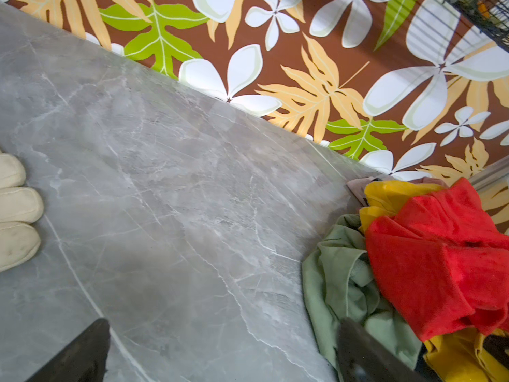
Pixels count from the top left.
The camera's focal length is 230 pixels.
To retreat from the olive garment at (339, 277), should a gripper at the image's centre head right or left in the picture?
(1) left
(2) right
(1) left
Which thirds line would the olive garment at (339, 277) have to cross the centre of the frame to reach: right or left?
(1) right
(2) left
(2) left
